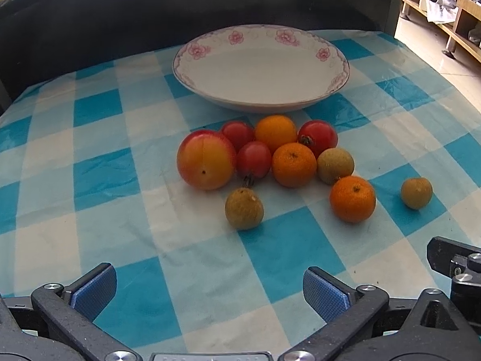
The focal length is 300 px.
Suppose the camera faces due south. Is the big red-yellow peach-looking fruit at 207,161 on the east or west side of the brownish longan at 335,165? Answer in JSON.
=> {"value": "east"}
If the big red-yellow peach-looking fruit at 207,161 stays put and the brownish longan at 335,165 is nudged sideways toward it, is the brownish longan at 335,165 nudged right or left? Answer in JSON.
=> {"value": "left"}
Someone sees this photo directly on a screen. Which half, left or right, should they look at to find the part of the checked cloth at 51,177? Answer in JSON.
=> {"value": "left"}
